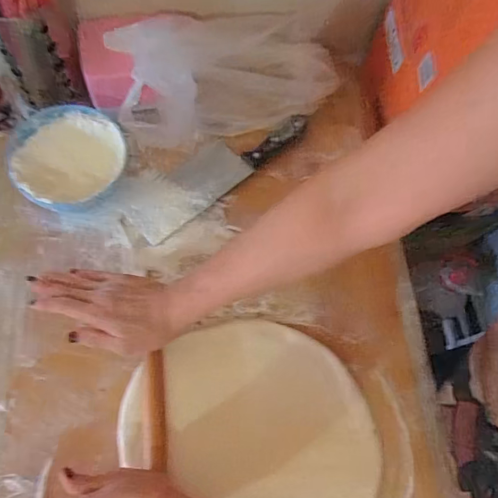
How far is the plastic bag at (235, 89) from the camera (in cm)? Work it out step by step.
Endpoints: (119, 112), (337, 75)
Physical size ≈ 31.5 cm
Size in the image = √((337 - 119)² + (112 - 75)²) = 221 px
Focal length ≈ 410 px
Depth = focal length · physical size / size in the image = 410 · 31.5 / 221 = 58.4 cm
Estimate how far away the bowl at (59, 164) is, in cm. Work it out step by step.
Endpoints: (6, 158), (127, 158)
Physical size ≈ 16.2 cm
Size in the image = 127 - 6 = 121 px
Depth = focal length · physical size / size in the image = 410 · 16.2 / 121 = 54.9 cm
